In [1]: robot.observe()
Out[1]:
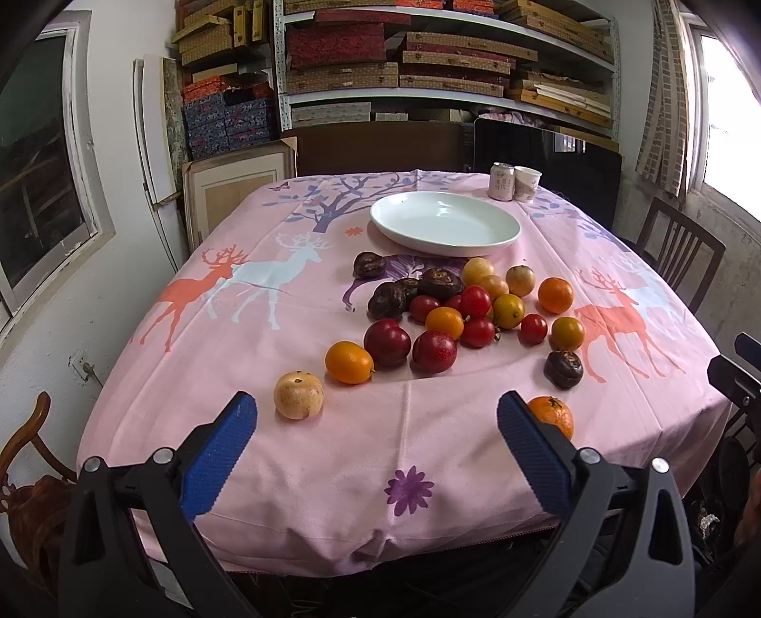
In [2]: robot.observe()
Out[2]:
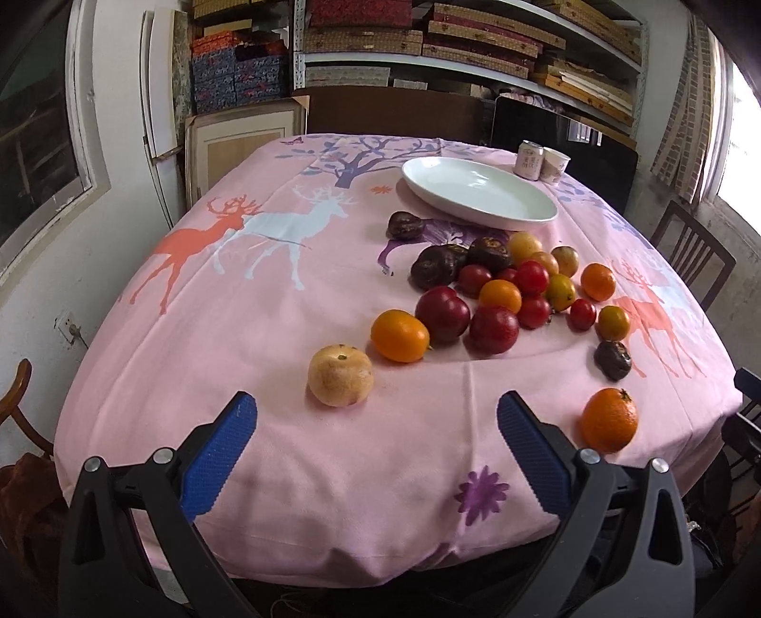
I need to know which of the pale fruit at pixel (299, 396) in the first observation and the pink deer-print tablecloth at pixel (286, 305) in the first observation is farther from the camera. pink deer-print tablecloth
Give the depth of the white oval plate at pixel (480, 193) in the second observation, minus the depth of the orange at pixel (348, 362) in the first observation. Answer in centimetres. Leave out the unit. 21.2
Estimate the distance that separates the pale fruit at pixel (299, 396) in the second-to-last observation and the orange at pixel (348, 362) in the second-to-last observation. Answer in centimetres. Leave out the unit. 5.0
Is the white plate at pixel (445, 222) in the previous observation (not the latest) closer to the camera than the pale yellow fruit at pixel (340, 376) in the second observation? no
